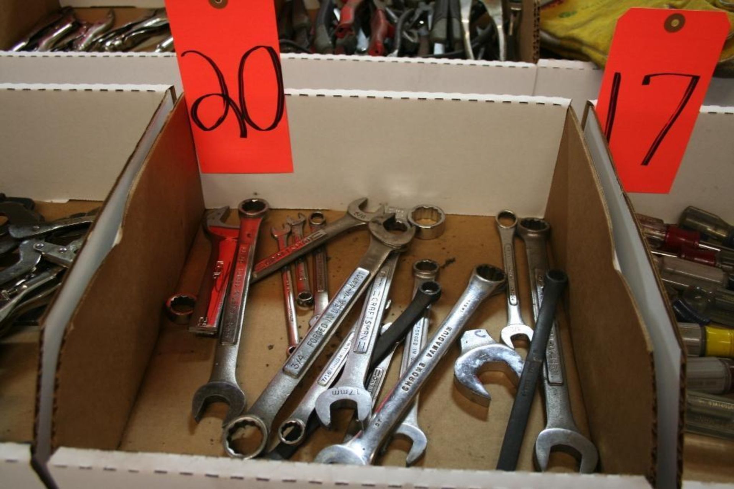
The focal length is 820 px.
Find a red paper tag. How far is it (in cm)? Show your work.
Position in the image: (656, 90)
Endpoints: (630, 190), (678, 11)
Size in pixels = √((678 - 630)² + (190 - 11)²) = 185 px
Real size ≈ 14.7 cm
Depth = focal length × real size / size in pixels = 820 × 14.7 / 185 = 65.2 cm
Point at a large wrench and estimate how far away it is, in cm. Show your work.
Position in the image: (555, 363)
Endpoints: (528, 218), (581, 471)
Size in pixels = √((581 - 528)² + (471 - 218)²) = 258 px
Real size ≈ 18.9 cm
Depth = focal length × real size / size in pixels = 820 × 18.9 / 258 = 60.1 cm
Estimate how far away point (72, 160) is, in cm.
75.9
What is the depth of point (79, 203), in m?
0.788
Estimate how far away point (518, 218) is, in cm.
76.1
